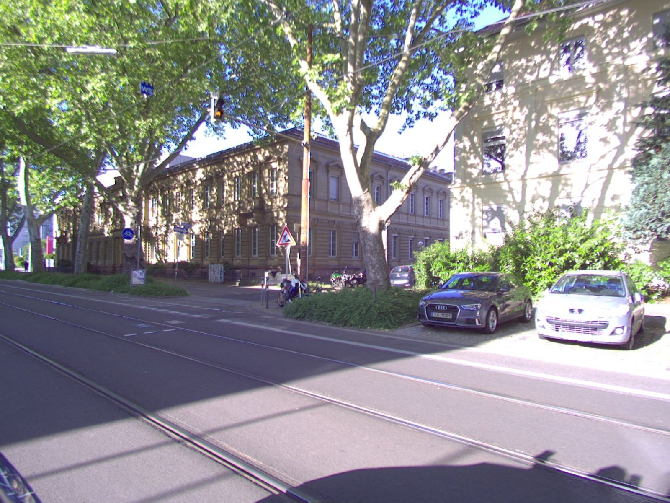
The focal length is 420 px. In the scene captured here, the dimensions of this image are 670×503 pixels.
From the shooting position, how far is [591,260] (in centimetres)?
1482

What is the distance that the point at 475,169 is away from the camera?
21631 millimetres

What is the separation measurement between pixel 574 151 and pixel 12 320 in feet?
85.3

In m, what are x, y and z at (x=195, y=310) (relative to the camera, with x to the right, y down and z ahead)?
(-4.78, 1.96, 14.13)

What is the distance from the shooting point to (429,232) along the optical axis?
42.8m

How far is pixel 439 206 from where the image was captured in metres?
45.3

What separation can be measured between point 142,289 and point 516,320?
17.0 m

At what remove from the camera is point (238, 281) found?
1292 inches

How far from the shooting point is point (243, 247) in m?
32.8

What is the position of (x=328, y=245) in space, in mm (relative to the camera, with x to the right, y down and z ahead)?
(-494, -489, 32487)

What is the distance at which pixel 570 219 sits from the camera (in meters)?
18.9

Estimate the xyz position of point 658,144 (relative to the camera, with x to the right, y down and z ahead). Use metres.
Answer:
(10.63, -3.41, 14.05)

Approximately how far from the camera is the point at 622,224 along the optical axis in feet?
48.8

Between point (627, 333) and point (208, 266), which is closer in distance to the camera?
point (627, 333)

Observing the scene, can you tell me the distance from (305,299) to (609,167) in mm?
14259

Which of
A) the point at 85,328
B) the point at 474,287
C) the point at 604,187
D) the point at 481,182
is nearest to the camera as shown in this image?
the point at 85,328

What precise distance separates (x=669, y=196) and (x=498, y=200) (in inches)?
308

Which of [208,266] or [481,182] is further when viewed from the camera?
[208,266]

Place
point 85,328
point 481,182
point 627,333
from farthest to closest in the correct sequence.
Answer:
point 481,182 > point 85,328 > point 627,333

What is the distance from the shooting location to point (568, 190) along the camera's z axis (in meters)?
18.8

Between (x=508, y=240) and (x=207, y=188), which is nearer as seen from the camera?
(x=508, y=240)

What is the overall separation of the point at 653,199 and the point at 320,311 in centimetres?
1137

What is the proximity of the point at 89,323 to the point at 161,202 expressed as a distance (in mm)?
35082
